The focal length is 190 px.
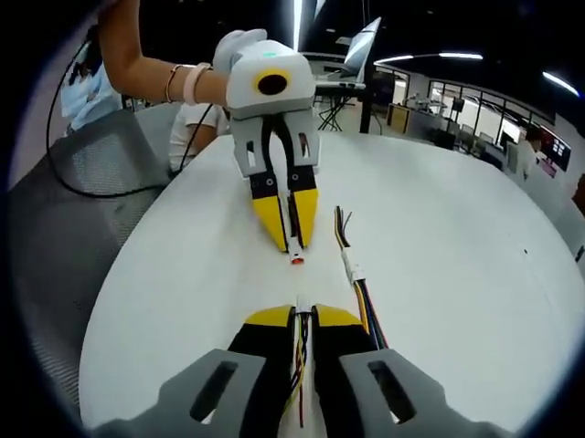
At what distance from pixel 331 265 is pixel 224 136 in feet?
1.652

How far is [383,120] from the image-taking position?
15.261 feet

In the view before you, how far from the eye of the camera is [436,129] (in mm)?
3441

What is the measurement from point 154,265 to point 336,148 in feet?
1.305

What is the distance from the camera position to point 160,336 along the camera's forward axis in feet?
0.319

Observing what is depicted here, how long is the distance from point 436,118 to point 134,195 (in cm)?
538.6

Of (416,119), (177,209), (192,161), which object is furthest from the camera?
(416,119)

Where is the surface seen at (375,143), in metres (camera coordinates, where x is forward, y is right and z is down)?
(0.458, 0.207, -0.210)

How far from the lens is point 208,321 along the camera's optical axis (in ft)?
0.376

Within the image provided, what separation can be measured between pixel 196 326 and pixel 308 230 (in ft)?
0.396

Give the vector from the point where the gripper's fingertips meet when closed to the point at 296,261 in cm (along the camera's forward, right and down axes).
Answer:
(3.4, -1.3, -2.2)

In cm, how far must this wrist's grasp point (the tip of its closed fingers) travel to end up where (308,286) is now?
1.7

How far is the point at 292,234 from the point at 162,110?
34.89 inches

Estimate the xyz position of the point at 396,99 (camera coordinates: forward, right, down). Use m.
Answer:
(4.382, 2.961, -3.725)

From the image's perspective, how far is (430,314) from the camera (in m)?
0.115

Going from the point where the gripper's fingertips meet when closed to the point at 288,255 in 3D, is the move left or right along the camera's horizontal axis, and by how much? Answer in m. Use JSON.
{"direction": "left", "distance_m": 0.020}

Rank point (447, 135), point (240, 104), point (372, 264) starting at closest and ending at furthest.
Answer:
point (240, 104) → point (372, 264) → point (447, 135)

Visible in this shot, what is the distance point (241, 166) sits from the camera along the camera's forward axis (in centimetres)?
16.1

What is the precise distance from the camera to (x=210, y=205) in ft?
0.734

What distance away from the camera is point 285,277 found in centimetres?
14.9

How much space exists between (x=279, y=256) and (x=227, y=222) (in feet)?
0.250

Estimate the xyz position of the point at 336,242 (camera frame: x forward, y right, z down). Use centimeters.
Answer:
(17.9, 3.6, 1.9)

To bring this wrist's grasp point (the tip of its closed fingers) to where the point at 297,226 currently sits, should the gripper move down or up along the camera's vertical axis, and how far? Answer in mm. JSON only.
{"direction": "up", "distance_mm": 51}

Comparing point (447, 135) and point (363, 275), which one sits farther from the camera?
point (447, 135)

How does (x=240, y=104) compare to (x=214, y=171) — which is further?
(x=214, y=171)

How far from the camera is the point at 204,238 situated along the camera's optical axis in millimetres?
179

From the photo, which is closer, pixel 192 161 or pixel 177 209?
pixel 177 209
